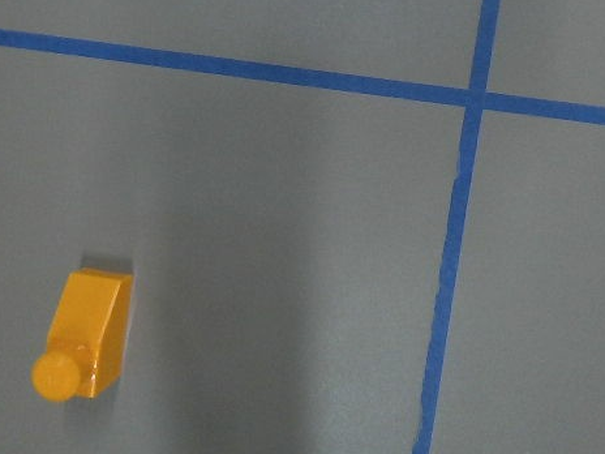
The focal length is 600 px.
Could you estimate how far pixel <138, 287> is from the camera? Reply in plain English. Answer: Looking through the camera, pixel <138, 287> is about 36.8 cm away.
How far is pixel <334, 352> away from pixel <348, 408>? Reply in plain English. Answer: The 3D distance between pixel <334, 352> and pixel <348, 408> comes to 3.5 cm.
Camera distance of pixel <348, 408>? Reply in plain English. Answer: The range from the camera to pixel <348, 408> is 36.4 cm.
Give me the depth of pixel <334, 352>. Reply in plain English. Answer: Judging by eye, pixel <334, 352> is 36.2 cm from the camera.
